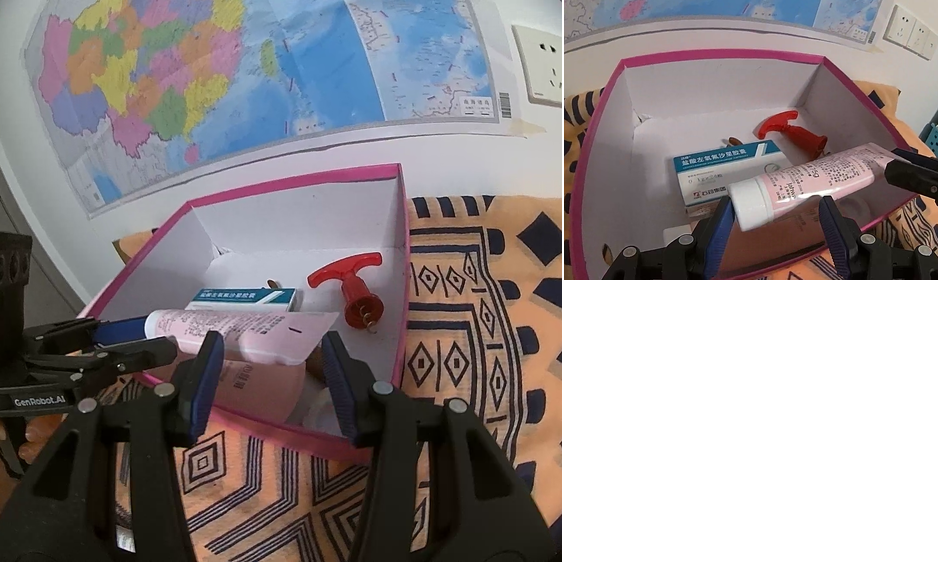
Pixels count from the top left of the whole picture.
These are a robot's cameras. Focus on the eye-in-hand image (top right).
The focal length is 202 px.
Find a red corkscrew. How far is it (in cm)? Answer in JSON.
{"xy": [796, 134], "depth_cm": 28.1}
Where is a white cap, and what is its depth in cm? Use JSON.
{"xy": [751, 206], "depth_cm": 11.1}
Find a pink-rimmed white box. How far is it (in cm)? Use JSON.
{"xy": [724, 54], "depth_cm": 23.0}
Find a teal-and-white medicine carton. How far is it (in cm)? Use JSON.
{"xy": [724, 174], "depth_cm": 18.4}
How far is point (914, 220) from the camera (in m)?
0.247
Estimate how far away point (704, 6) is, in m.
0.206
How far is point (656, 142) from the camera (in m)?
0.233
